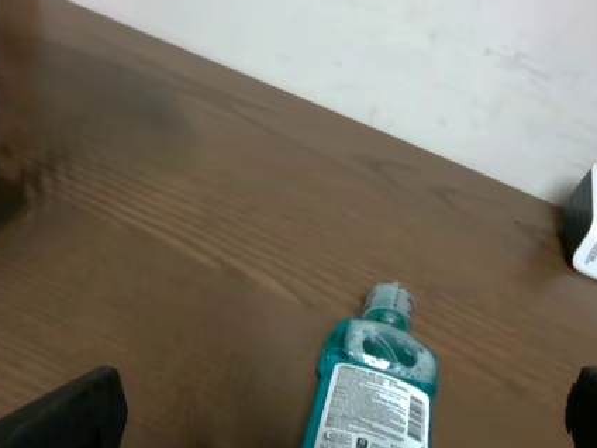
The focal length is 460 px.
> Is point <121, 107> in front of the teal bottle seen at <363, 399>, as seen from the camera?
no
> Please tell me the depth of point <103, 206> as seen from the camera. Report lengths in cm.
around 35.1 centimeters
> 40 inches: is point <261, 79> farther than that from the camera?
no
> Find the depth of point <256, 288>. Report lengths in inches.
around 12.9 inches
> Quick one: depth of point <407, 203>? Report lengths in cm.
around 47.3 centimeters
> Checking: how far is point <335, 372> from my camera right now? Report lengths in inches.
around 9.8 inches
